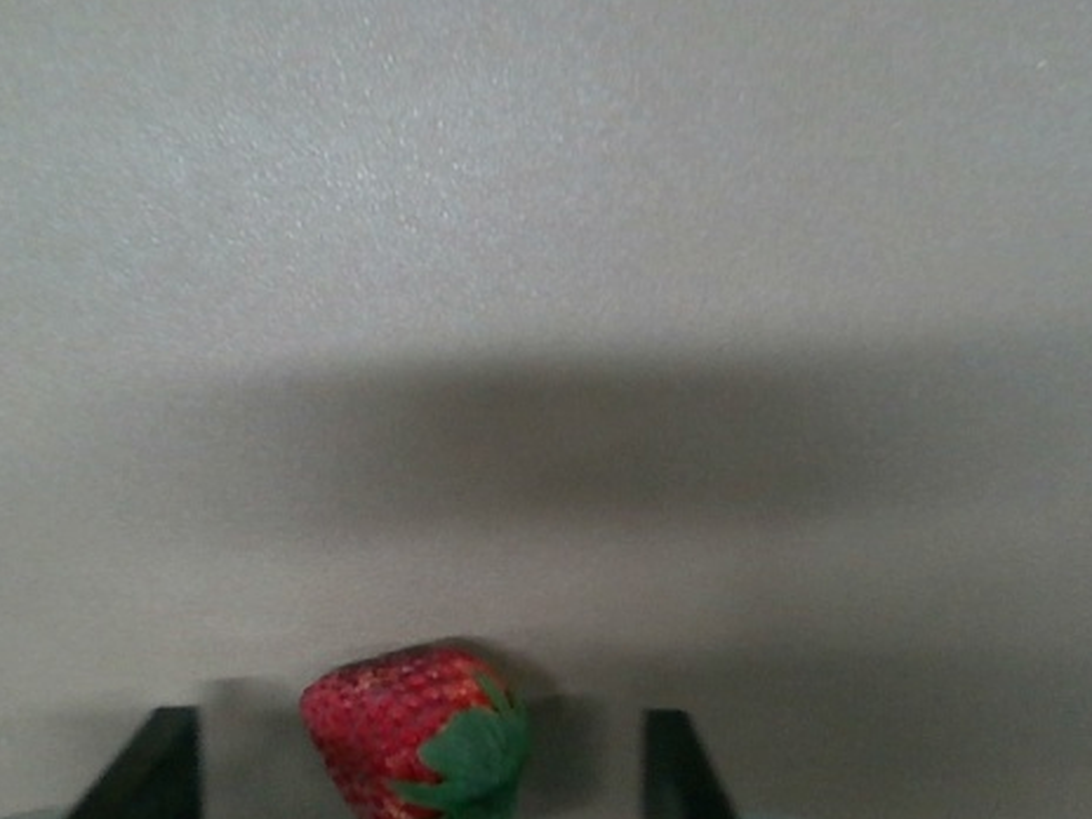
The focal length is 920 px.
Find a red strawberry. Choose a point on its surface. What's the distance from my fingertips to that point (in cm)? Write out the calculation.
Where the fingertips would meet: at (420, 743), depth ≈ 16.4 cm
Red strawberry: at (420, 728), depth ≈ 14.2 cm
Ahead = object depth − fingertip depth = 14.2 − 16.4 = -2.2 cm
Right of the fingertips ≈ 0.1 cm
Down from the fingertips ≈ -1.1 cm
Total distance = √(ahead² + right² + down²) = √((-2.2)² + 0.1² + (-1.1)²) = 2.5 cm
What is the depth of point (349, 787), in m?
0.148
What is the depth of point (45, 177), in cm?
15.0
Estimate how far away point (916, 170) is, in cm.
14.5
